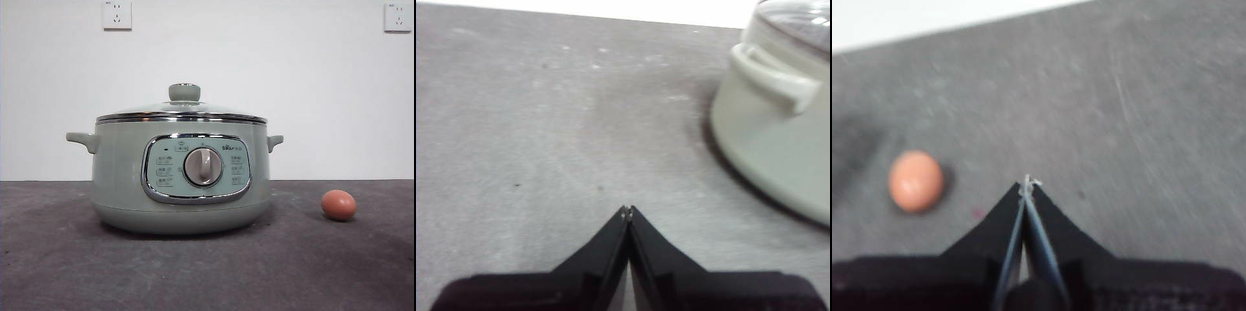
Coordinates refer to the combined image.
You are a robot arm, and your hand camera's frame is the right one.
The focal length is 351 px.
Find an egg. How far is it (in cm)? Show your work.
Pixel: (915, 180)
Edge pixels: (894, 202), (937, 160)
Apparent span = √((937 - 894)² + (202 - 160)²) = 60 px
Real span ≈ 5.1 cm
Depth = focal length · real span / apparent span = 351 · 5.1 / 60 = 29.8 cm
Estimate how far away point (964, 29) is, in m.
0.725
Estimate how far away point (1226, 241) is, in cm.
23.9
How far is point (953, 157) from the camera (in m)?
0.371
